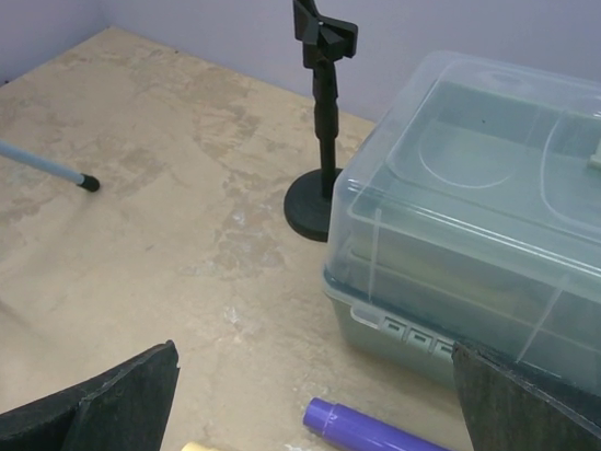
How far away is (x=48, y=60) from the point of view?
2.864 ft

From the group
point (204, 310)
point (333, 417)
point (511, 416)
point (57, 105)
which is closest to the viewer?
point (511, 416)

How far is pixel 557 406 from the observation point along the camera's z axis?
82mm

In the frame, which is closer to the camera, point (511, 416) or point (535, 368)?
point (511, 416)

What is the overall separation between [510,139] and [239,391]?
0.311m

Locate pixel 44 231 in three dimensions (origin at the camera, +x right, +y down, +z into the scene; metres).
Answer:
(-0.309, 0.008, 0.584)

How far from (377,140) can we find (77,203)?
44.3 centimetres

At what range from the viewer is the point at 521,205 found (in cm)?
27.3

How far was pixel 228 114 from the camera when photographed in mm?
709

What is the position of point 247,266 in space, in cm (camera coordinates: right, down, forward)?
(-5.7, 4.5, 52.5)

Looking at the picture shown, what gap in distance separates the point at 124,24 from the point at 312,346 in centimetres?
74.7

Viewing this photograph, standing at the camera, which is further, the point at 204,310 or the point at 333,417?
the point at 204,310

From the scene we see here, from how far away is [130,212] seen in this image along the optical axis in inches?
23.34

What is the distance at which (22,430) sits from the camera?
0.074 metres

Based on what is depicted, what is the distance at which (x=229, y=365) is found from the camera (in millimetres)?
451

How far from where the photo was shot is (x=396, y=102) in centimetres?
35.4

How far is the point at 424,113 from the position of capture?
337 millimetres

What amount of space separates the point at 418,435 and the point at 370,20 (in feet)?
1.536

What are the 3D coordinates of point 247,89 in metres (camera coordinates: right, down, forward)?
(-0.081, -0.212, 0.749)

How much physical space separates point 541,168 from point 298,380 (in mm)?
276

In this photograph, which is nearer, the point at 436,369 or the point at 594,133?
the point at 594,133

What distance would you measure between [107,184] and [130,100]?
189mm

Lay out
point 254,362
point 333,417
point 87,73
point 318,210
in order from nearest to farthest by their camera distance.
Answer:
point 333,417 → point 254,362 → point 318,210 → point 87,73
